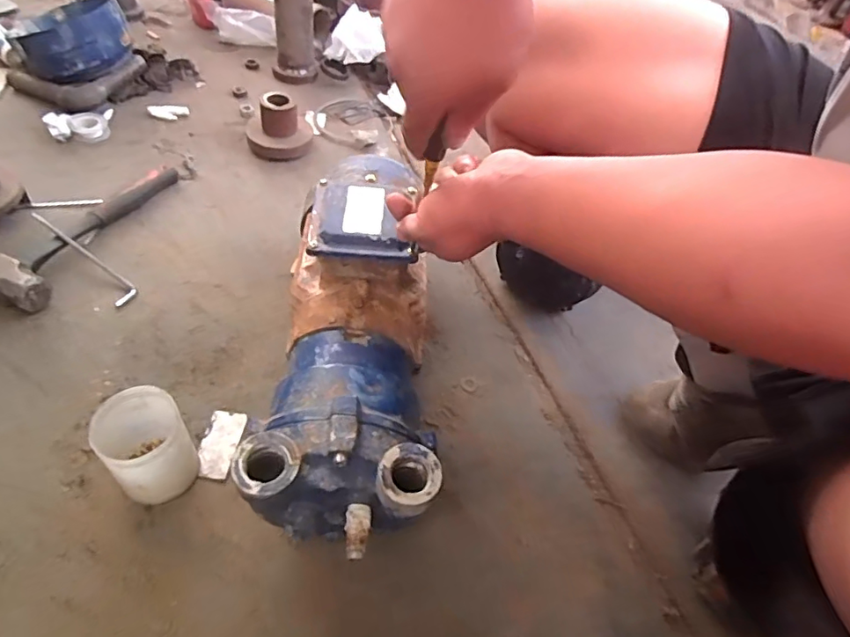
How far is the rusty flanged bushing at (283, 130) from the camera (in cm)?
93.3
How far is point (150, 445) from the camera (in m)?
0.480
